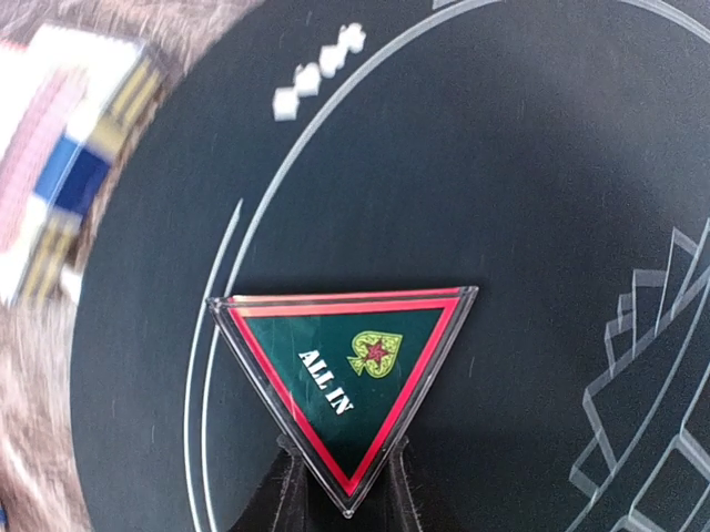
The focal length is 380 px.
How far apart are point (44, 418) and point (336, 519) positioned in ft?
0.352

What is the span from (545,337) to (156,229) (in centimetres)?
12.0

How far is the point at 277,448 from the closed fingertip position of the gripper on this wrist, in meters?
0.019

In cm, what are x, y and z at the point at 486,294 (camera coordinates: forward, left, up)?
(10.1, -4.0, -0.8)

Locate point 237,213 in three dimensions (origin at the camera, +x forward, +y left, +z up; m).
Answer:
(0.105, 0.030, 0.015)

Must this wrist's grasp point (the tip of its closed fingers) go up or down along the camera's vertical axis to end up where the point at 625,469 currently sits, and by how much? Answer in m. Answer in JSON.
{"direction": "down", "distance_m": 0.018}

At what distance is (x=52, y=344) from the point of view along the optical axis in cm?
10.3

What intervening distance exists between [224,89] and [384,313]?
0.282ft

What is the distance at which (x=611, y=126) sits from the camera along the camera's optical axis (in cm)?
10.7

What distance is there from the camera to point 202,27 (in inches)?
4.53

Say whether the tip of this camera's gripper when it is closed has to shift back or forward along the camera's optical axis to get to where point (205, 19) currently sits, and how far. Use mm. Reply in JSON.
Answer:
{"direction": "forward", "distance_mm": 22}

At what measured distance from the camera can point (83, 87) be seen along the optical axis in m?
0.088

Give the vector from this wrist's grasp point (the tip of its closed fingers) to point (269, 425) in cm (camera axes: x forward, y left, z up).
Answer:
(0.4, 2.1, 0.8)

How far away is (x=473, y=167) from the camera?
0.106 m

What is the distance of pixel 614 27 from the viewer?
113 mm

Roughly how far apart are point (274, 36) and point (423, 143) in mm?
64

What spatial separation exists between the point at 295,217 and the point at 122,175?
61mm

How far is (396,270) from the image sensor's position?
0.336 feet

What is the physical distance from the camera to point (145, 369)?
0.328ft

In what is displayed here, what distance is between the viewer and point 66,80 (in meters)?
0.082

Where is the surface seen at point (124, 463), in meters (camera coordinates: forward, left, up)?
(0.096, 0.071, -0.063)

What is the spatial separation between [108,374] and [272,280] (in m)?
0.062
